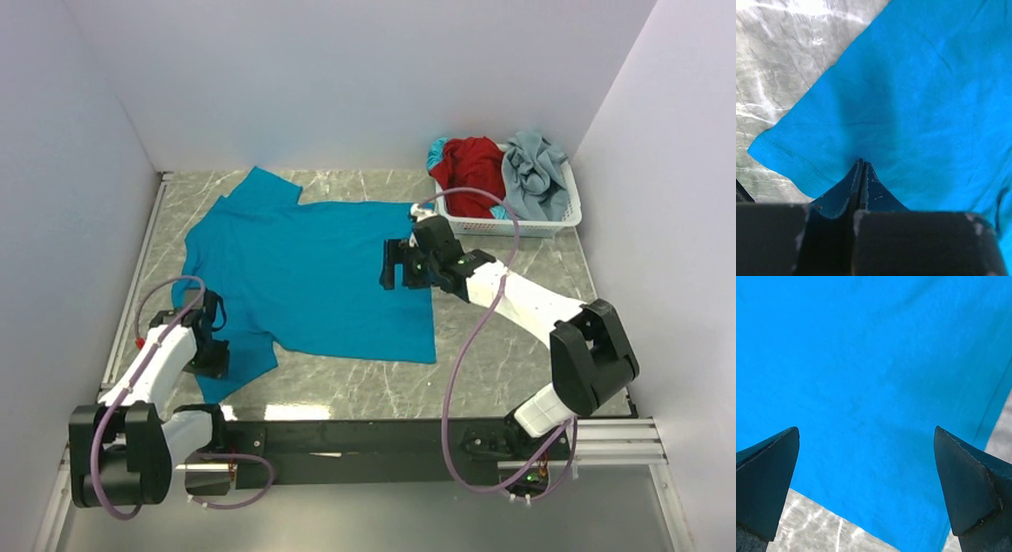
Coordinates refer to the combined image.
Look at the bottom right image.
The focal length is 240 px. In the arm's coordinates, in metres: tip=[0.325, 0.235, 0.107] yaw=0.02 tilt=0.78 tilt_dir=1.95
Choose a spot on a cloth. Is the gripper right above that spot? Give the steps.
Cloth: pixel (857, 344)
Where the gripper would land: (901, 408)
Gap right in the picture ~ -0.046 m
Gap up in the picture ~ 0.063 m
Picture right, in the arm's axes = (cos(yaw), sin(yaw)) = (cos(0.02), sin(0.02)) = (1.000, 0.020)
Picture up, in the arm's axes = (-sin(yaw), cos(yaw)) = (-0.020, 1.000)
Move = gap right * picture right + gap up * picture up = -0.046 * (1.000, 0.020) + 0.063 * (-0.020, 1.000) = (-0.047, 0.062) m
Goal = tip + move = (0.325, 0.235) + (-0.047, 0.062) = (0.278, 0.297) m
Distance to move = sqrt((-0.047)**2 + 0.062**2) = 0.078 m
Lined up (within 0.02 m)? 0.078 >= 0.02, so no
